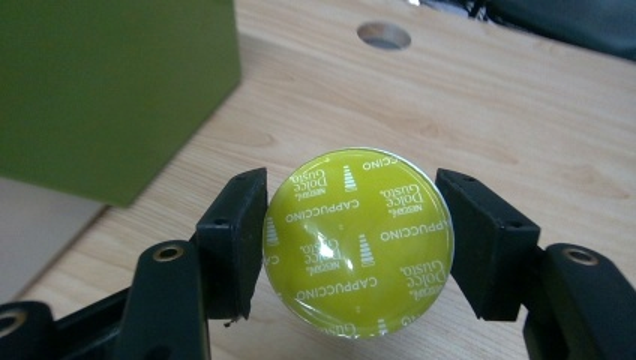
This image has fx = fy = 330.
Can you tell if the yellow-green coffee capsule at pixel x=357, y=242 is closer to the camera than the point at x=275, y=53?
Yes

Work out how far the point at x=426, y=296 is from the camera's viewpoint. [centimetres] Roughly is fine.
About 7 cm.

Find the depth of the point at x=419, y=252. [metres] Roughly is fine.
Looks like 0.07 m.

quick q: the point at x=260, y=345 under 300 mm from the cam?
Yes

